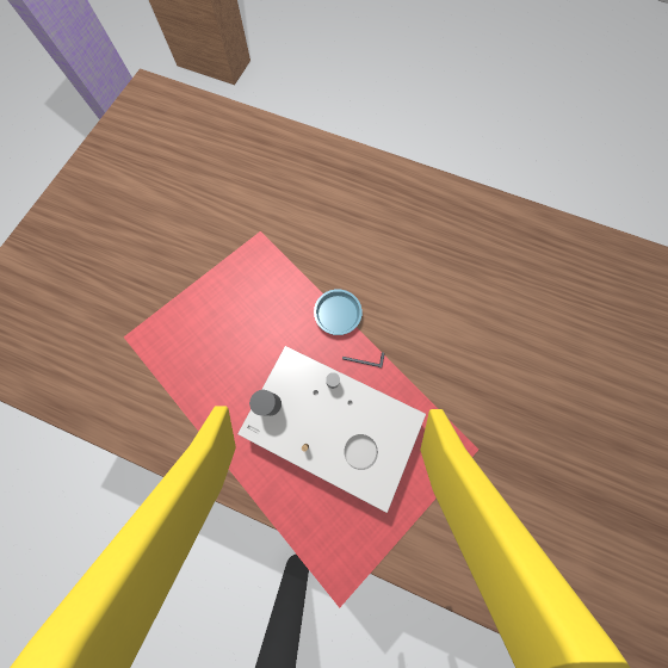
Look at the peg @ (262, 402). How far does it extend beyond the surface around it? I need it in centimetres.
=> 5.0
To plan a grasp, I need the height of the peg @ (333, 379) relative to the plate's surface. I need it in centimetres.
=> 2.9
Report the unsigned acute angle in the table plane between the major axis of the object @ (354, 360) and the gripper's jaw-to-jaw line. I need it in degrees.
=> 11
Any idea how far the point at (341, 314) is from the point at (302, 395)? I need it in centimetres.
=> 15.0
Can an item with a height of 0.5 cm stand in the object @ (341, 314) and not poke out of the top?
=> Yes
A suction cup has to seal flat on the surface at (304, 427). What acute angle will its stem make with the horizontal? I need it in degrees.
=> 90
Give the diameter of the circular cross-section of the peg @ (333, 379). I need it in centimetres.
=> 1.7
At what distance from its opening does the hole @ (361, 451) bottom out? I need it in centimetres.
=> 1.4
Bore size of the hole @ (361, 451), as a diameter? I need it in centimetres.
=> 4.2
